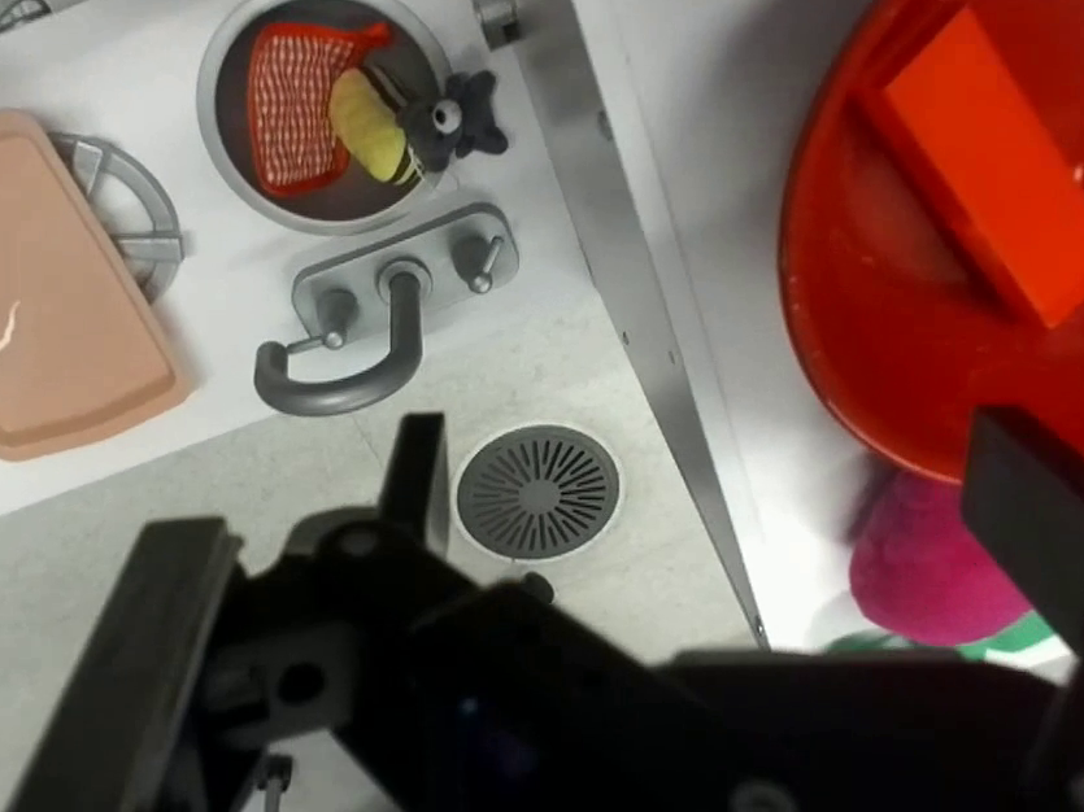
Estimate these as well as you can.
Query: Looking at this image, is the orange-red block at pixel x=1002, y=171 too wide for a gripper whose fingers open to 70 mm?
1. Yes
2. No
Result: 2.
Query: From the camera's view, does the faucet sit to the right or to the left of the pink fuzzy toy?
1. left
2. right
Result: 1.
Query: The sink at pixel x=212, y=97 doesn't move, so does the pink fuzzy toy have to travel farther from the camera or closer to the camera to get to it?
1. farther
2. closer
Result: 1.
Query: To be placed on the pink fuzzy toy, does the orange-red block at pixel x=1002, y=171 have to go down or up in the frame?
1. up
2. down
Result: 2.
Query: Horizontally, relative to the grey doll, is the orange-red block at pixel x=1002, y=171 left or right in the picture?
1. left
2. right
Result: 2.
Query: The orange-red block at pixel x=1002, y=171 doesn't move. Which direction in the frame, up or down, does the faucet have to travel to reach it?
1. up
2. down
Result: 1.
Query: If the orange-red block at pixel x=1002, y=171 stays put, does the grey doll need a nudge closer to the camera or farther from the camera to meet it?
1. closer
2. farther
Result: 1.
